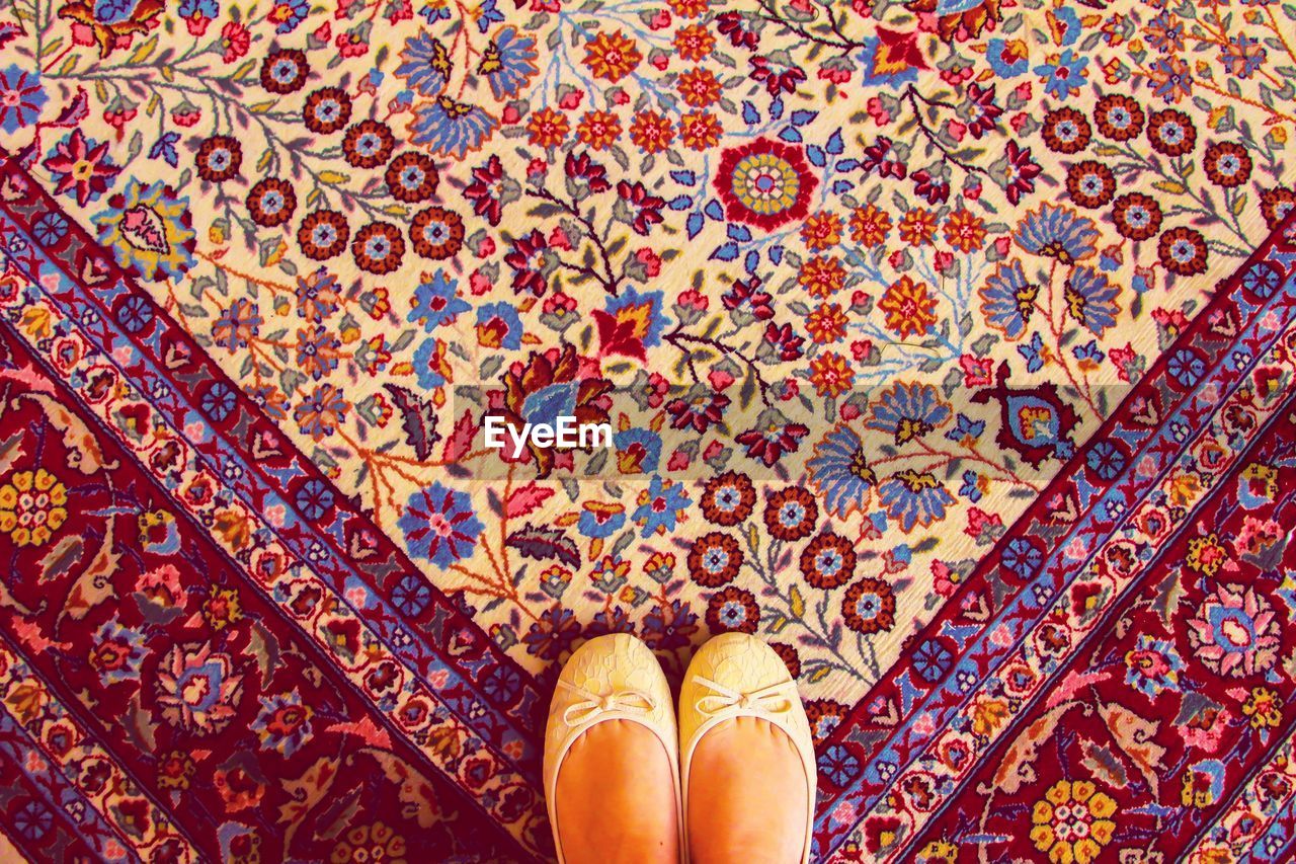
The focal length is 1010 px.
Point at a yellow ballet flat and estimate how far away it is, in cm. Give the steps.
Pixel: (741, 696)
Edges: (708, 643), (809, 859)
Span in the image = √((809 − 708)² + (859 − 643)²) = 238 px
Real span ≈ 14.6 cm
Distance = focal length × real span / span in the image = 1010 × 14.6 / 238 = 62.0 cm
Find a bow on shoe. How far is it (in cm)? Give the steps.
Pixel: (746, 699)
Edges: (698, 701), (795, 697)
Span in the image = √((795 − 698)² + (701 − 697)²) = 97 px
Real span ≈ 5.9 cm
Distance = focal length × real span / span in the image = 1010 × 5.9 / 97 = 61.4 cm
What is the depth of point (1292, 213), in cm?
67.5
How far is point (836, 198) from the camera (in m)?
0.67
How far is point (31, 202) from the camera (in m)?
0.65
